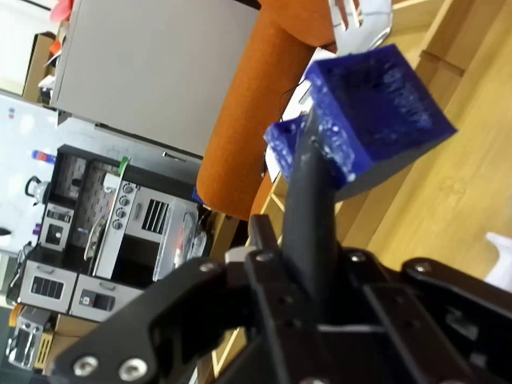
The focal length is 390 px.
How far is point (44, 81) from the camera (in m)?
1.149
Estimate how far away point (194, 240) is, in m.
1.910
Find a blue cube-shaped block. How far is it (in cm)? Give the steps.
Location: (379, 106)
Opposite edges: (357, 54), (399, 170)
Size in the image = √((399 - 357)² + (170 - 54)²) = 123 px
Real size ≈ 4.4 cm
Depth = focal length × real size / size in the image = 390 × 4.4 / 123 = 14.0 cm
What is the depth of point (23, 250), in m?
1.950
